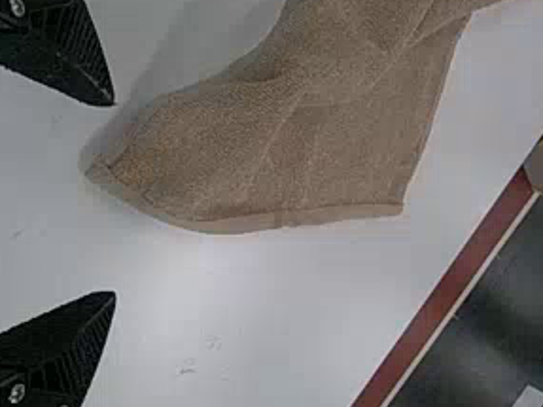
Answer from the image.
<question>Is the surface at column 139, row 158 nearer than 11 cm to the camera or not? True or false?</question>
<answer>false</answer>
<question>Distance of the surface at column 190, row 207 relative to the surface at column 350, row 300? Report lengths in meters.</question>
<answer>Around 0.26 m.</answer>
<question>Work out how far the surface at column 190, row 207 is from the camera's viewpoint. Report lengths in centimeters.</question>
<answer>The camera is 28 cm from the surface at column 190, row 207.</answer>
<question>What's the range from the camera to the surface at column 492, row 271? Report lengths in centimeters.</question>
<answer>Looks like 306 cm.</answer>
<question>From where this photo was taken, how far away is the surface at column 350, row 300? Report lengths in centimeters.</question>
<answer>46 cm, roughly.</answer>
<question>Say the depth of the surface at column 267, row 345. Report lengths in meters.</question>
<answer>Close to 0.41 m.</answer>
